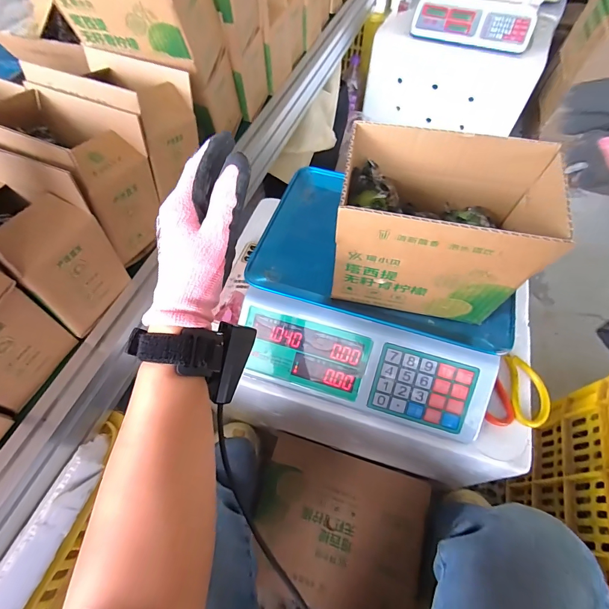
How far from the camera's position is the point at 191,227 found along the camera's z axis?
254mm

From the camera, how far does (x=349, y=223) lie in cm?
29.9

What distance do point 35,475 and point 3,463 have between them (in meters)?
0.033

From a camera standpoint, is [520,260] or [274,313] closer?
[520,260]

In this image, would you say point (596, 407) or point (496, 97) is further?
point (496, 97)

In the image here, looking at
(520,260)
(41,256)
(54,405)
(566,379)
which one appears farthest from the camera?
(566,379)

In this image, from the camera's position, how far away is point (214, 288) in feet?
0.867

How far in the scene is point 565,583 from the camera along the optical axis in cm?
27.3

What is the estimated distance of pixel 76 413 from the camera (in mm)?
413

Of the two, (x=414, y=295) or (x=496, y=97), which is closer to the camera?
(x=414, y=295)

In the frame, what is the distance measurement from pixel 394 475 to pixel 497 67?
1.129 metres

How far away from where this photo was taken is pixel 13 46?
1.836 ft

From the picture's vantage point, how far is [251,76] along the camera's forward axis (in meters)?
0.655

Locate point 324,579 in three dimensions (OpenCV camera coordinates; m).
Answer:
(0.031, 0.427, 0.545)

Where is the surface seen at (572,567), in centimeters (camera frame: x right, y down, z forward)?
(21.4, 21.0, 28.0)

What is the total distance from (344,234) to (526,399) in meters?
0.364

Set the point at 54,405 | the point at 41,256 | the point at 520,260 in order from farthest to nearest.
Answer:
the point at 54,405, the point at 41,256, the point at 520,260

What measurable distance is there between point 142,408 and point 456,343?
0.332m

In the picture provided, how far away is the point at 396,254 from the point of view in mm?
330

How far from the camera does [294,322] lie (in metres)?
0.465

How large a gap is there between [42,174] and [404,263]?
1.302 feet

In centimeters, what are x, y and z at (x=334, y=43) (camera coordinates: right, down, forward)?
(7.8, -68.1, 91.5)

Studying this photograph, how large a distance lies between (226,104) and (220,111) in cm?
2.5
